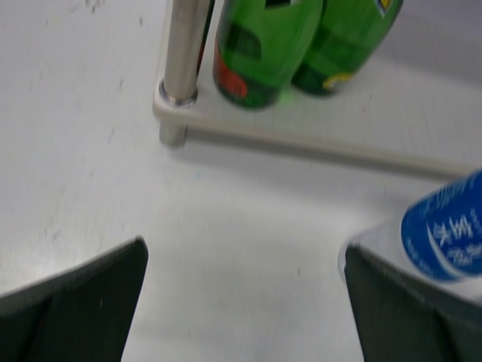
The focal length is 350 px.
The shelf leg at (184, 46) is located 15 cm from the end effector's fingertips.
